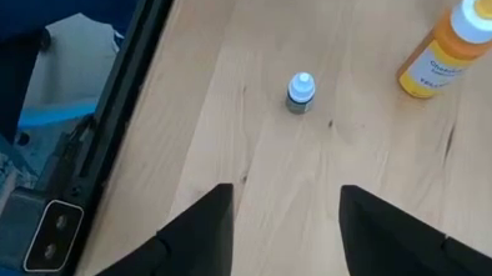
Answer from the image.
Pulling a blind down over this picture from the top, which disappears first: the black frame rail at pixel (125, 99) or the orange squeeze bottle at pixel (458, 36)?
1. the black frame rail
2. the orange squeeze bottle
2
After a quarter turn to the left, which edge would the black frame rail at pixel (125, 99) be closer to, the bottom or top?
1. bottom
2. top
1
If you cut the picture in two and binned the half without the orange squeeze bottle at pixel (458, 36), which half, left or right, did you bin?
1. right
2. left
2
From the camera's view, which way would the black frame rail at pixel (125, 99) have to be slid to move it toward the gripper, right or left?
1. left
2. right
2
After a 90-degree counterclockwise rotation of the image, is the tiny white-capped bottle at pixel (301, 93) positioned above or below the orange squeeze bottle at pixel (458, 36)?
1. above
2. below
2
